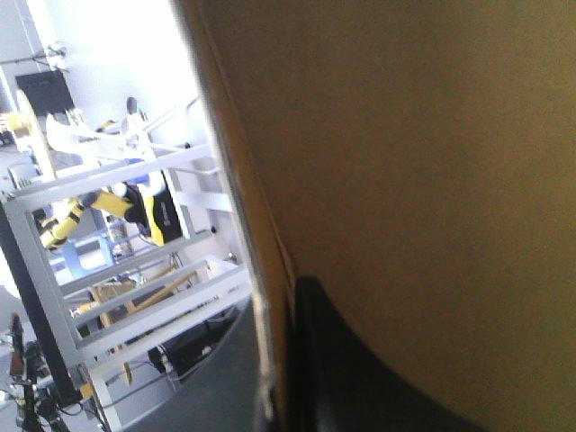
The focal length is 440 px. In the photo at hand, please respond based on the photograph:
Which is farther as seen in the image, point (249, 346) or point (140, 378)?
point (140, 378)

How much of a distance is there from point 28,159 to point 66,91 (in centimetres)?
129.7

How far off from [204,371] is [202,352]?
2011mm

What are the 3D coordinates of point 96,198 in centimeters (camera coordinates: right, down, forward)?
(-128.3, 3.2, 305.7)

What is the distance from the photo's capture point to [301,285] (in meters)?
0.110

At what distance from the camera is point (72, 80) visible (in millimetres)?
4485

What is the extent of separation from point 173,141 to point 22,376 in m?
1.632

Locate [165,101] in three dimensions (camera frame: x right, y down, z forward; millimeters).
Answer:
(-746, -578, 2786)

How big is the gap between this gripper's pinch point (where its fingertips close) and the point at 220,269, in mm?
2513

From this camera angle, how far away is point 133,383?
1.931m

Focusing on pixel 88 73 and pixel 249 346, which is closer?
pixel 249 346

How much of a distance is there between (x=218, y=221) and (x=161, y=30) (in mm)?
1146

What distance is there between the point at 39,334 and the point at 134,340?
0.457 metres

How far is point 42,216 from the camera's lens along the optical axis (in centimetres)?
315.3

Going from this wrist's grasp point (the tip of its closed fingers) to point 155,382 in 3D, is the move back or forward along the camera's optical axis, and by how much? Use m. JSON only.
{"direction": "forward", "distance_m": 1.779}

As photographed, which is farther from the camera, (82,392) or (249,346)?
(82,392)

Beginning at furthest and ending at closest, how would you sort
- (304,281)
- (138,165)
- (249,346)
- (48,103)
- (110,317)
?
1. (48,103)
2. (110,317)
3. (138,165)
4. (304,281)
5. (249,346)

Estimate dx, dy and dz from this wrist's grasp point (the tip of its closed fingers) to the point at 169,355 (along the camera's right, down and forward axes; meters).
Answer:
(-0.479, 0.642, 1.738)

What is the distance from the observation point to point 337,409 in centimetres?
6.3

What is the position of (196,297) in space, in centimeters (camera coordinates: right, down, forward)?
(-36.5, 43.0, 184.6)

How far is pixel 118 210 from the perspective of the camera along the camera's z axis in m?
3.181

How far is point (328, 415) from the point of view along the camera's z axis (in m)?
0.061

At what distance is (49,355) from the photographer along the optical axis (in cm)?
141.1

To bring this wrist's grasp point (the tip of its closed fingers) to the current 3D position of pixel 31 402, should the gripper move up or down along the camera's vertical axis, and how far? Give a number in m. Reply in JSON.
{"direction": "down", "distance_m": 0.689}

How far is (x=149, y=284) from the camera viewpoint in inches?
105.70

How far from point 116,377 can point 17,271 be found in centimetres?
78.6

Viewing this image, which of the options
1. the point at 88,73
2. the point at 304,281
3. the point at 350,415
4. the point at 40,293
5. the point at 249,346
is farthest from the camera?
the point at 88,73
